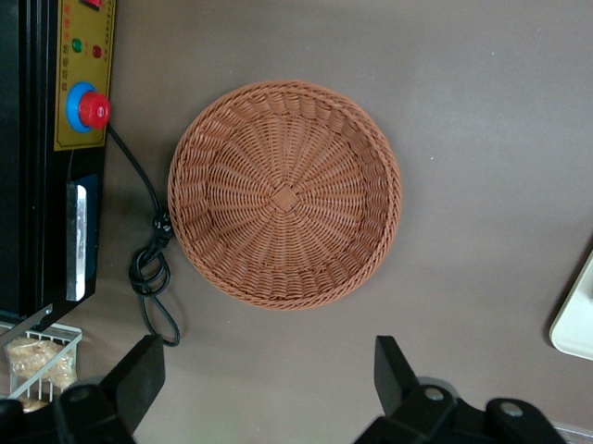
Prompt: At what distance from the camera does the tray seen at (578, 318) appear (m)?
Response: Its depth is about 0.516 metres.

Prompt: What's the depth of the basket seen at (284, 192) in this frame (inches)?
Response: Its depth is about 19.1 inches.

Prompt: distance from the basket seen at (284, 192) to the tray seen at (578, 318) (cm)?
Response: roughly 46.0 centimetres

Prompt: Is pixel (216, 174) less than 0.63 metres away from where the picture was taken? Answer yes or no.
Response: yes

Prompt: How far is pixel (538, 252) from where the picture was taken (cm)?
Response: It's roughly 49.7 centimetres from the lens.

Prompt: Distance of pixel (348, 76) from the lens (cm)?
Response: Estimated at 45.0 centimetres.

